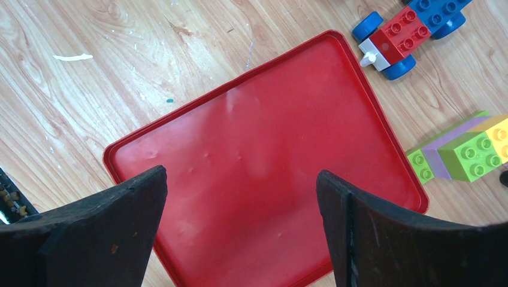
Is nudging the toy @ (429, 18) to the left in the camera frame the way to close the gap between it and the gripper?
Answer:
Yes
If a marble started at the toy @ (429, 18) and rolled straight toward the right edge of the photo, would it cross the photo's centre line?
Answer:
No
